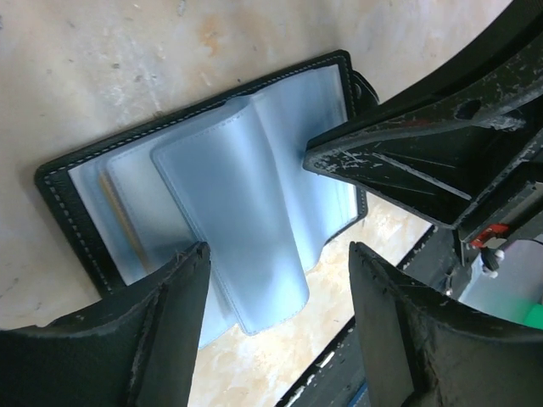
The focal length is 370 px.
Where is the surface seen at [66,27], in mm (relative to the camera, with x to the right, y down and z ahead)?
(-65, -56, 116)

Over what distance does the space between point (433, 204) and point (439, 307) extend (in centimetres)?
10.5

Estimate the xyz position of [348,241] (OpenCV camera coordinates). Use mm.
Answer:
(51, 25, 244)

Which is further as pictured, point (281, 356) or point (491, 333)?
point (281, 356)

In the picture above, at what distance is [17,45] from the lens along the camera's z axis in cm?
10.9

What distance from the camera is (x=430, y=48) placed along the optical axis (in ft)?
0.861

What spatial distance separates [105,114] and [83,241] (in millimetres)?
45

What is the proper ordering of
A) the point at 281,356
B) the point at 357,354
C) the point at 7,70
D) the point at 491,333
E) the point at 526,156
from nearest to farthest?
the point at 491,333, the point at 7,70, the point at 526,156, the point at 281,356, the point at 357,354

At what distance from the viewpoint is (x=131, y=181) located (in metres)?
0.133

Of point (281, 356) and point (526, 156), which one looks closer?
point (526, 156)

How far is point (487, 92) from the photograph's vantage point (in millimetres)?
127

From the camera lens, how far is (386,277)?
0.338ft

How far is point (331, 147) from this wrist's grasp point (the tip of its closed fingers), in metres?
0.056

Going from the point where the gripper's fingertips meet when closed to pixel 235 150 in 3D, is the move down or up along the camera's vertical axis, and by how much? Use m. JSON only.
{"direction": "up", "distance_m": 0.041}

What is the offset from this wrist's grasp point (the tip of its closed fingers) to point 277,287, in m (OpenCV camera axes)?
(0.000, 0.021, 0.027)

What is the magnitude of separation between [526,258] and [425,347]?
61.5 centimetres

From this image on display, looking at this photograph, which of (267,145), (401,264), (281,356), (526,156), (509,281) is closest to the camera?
(526,156)

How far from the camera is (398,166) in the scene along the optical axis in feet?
0.541

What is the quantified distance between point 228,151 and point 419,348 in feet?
0.335

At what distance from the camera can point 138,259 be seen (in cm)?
14.1

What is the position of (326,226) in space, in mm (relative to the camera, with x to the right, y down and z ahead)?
(33, 14, 218)

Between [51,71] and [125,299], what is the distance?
0.258 ft

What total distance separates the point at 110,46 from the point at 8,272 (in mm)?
83

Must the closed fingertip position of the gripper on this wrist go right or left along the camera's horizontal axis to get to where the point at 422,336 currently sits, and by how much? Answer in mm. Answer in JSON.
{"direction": "right", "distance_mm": 27}

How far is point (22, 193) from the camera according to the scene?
0.118 metres

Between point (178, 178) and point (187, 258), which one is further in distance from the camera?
point (178, 178)

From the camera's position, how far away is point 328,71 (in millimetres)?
190
